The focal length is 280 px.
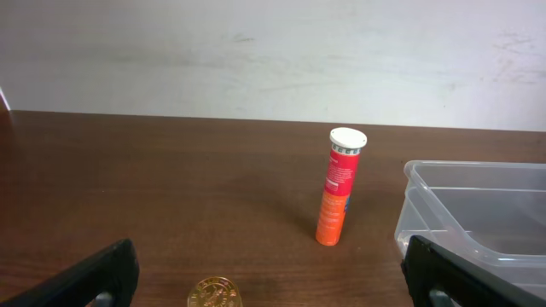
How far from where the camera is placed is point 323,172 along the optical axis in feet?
1.490

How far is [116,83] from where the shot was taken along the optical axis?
1.918ft

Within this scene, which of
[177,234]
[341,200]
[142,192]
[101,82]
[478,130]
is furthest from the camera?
[478,130]

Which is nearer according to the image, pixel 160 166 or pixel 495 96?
pixel 160 166

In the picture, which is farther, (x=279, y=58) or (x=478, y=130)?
(x=478, y=130)

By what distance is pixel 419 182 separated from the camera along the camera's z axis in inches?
10.52

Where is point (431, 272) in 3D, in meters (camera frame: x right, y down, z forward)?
(0.046, 0.035, 0.080)

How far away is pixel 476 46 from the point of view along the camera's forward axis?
21.99 inches

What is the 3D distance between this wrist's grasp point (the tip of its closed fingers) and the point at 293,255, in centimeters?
22.6

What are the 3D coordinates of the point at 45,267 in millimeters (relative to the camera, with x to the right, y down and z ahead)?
(-230, 115, 277)

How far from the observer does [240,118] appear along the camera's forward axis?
62.7cm

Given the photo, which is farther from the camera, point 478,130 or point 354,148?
point 478,130

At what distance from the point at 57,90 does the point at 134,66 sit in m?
0.186

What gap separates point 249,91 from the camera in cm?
59.9

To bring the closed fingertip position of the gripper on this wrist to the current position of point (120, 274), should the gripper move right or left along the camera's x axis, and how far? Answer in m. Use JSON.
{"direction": "left", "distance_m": 0.046}

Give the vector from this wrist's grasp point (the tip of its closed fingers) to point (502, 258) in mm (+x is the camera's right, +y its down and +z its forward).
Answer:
(157, 38, 91)

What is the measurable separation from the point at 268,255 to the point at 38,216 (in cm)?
28.9

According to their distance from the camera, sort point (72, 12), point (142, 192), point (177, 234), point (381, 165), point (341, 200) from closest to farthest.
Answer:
1. point (341, 200)
2. point (177, 234)
3. point (142, 192)
4. point (381, 165)
5. point (72, 12)

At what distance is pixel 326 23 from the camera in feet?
1.755

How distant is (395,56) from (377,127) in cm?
15.2

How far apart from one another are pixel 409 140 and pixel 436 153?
0.060 m

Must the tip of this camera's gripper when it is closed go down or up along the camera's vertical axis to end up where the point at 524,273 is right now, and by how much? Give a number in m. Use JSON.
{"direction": "down", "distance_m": 0.050}

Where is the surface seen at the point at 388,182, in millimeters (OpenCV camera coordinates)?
(182, 45, 439)

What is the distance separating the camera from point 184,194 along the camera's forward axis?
39.0 cm

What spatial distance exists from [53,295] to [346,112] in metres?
0.615

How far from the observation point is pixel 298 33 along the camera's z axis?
54.3 centimetres
